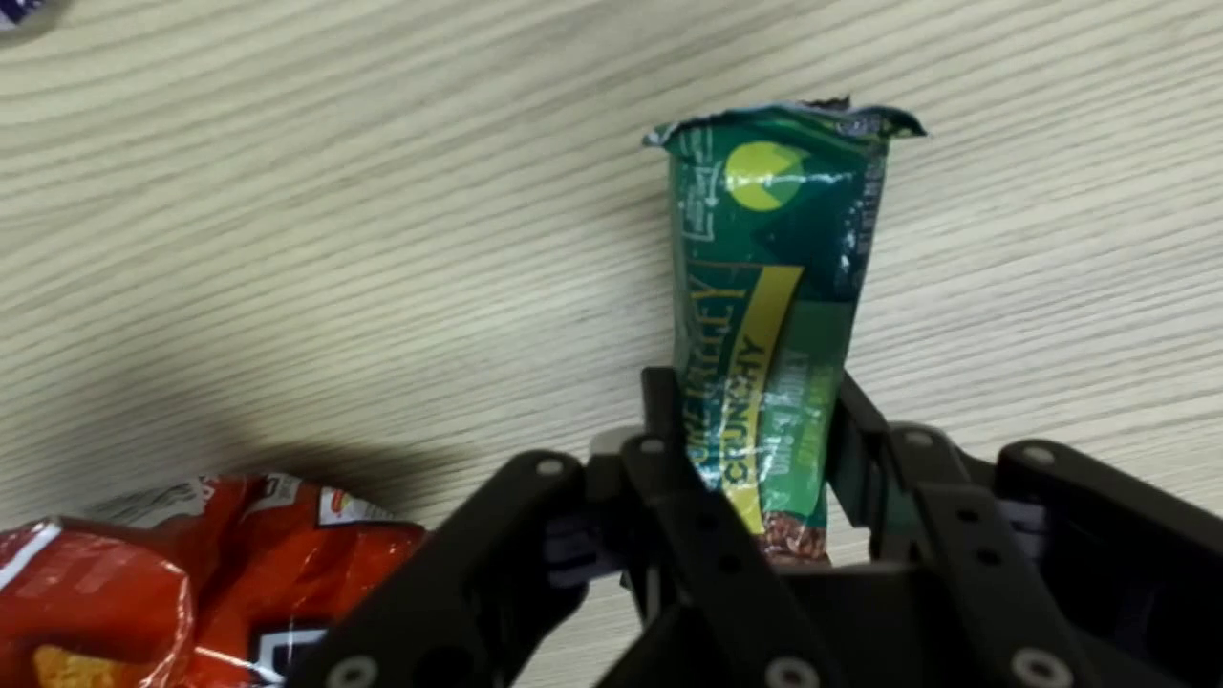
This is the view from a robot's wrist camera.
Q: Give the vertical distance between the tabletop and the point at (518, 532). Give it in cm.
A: 11.7 cm
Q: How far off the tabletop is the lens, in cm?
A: 19.7 cm
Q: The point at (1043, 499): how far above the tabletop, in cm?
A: 10.0 cm
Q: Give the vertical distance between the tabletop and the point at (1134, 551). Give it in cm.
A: 11.3 cm
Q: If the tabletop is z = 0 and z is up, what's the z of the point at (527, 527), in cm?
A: 11.5 cm
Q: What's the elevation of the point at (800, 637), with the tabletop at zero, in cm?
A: 14.4 cm
